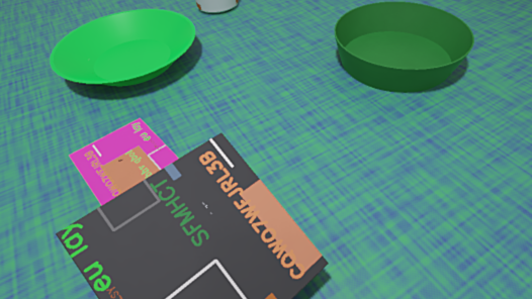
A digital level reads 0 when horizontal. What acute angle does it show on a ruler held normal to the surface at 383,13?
17 deg

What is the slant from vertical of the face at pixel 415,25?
18 deg

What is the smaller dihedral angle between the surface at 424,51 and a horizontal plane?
0 deg

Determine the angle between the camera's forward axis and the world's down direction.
43 deg

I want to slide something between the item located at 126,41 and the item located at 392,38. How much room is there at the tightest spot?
0.138 m

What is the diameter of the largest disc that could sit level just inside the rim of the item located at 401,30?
0.121 m

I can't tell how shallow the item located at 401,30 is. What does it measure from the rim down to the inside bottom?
0.028 m

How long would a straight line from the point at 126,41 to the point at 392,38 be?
0.292 m

